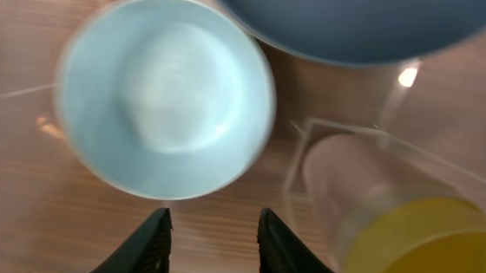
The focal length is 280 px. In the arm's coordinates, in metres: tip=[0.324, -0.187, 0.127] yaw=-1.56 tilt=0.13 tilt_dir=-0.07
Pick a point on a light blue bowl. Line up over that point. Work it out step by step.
Light blue bowl: pixel (167, 95)
Where the gripper would land: (214, 114)
Offset right in the picture ≈ -0.036 m
Offset up in the picture ≈ 0.014 m
Picture right, in the arm's axes = (cos(yaw), sin(yaw)) = (cos(-1.56), sin(-1.56)) = (0.011, -1.000)
Picture up, in the arm's axes = (-sin(yaw), cos(yaw)) = (1.000, 0.011)
Move = offset right × picture right + offset up × picture up = -0.036 × (0.011, -1.000) + 0.014 × (1.000, 0.011) = (0.014, 0.036) m
Target = tip + move = (0.324, -0.187) + (0.014, 0.036) = (0.338, -0.151) m
Length of the move = √(0.014² + 0.036²) = 0.039 m
Already lined up (within 0.02 m)? 0.039 ≥ 0.02, so no
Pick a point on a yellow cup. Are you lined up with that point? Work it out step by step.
Yellow cup: pixel (411, 230)
Where the gripper would land: (214, 114)
Offset right in the picture ≈ 0.082 m
Offset up in the picture ≈ -0.017 m
Picture right, in the arm's axes = (cos(yaw), sin(yaw)) = (cos(-1.56), sin(-1.56)) = (0.011, -1.000)
Picture up, in the arm's axes = (-sin(yaw), cos(yaw)) = (1.000, 0.011)
Move = offset right × picture right + offset up × picture up = 0.082 × (0.011, -1.000) + (-0.017) × (1.000, 0.011) = (-0.016, -0.082) m
Target = tip + move = (0.324, -0.187) + (-0.016, -0.082) = (0.308, -0.269) m
Length of the move = √((-0.016)² + (-0.082)²) = 0.084 m
Lined up (within 0.02 m)? 0.084 ≥ 0.02, so no
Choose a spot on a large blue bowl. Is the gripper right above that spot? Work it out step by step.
Large blue bowl: pixel (346, 9)
Where the gripper would land: (214, 114)
Offset right in the picture ≈ 0.081 m
Offset up in the picture ≈ 0.074 m
Picture right, in the arm's axes = (cos(yaw), sin(yaw)) = (cos(-1.56), sin(-1.56)) = (0.011, -1.000)
Picture up, in the arm's axes = (-sin(yaw), cos(yaw)) = (1.000, 0.011)
Move = offset right × picture right + offset up × picture up = 0.081 × (0.011, -1.000) + 0.074 × (1.000, 0.011) = (0.075, -0.080) m
Target = tip + move = (0.324, -0.187) + (0.075, -0.080) = (0.399, -0.267) m
Length of the move = √(0.075² + (-0.080)²) = 0.110 m
Lined up (within 0.02 m)? 0.110 ≥ 0.02, so no
